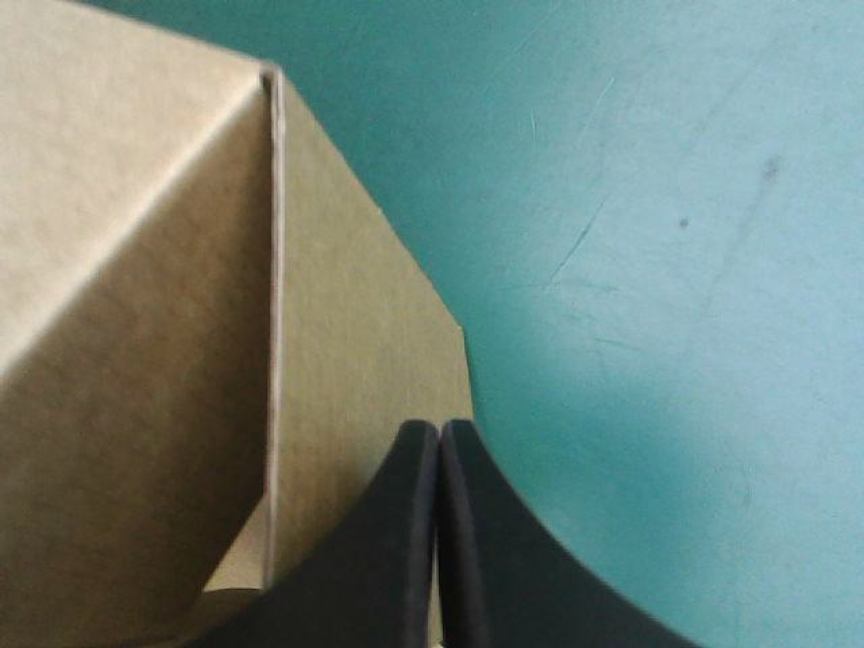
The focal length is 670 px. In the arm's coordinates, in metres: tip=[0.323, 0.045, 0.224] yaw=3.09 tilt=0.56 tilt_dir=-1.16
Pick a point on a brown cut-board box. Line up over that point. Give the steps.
Brown cut-board box: pixel (226, 334)
Where the gripper would land: (533, 424)
Offset right in the picture ≈ -0.035 m
Offset up in the picture ≈ 0.023 m
Picture right, in the arm's axes = (cos(yaw), sin(yaw)) = (cos(3.09), sin(3.09)) = (-0.999, 0.052)
Picture up, in the arm's axes = (-sin(yaw), cos(yaw)) = (-0.052, -0.999)
Move = offset right × picture right + offset up × picture up = -0.035 × (-0.999, 0.052) + 0.023 × (-0.052, -0.999) = (0.034, -0.025) m
Goal = tip + move = (0.323, 0.045) + (0.034, -0.025) = (0.357, 0.020) m
Distance to move = √(0.034² + (-0.025)²) = 0.042 m
Already lined up (within 0.02 m)? 0.042 ≥ 0.02, so no
